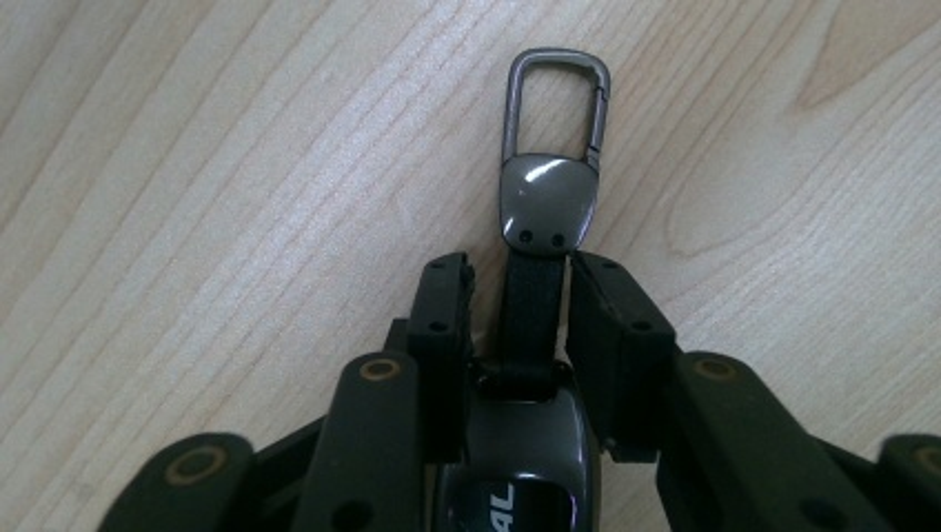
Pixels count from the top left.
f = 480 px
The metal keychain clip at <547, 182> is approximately 20 millimeters in width.
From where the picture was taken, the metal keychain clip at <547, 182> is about 88 millimeters away.
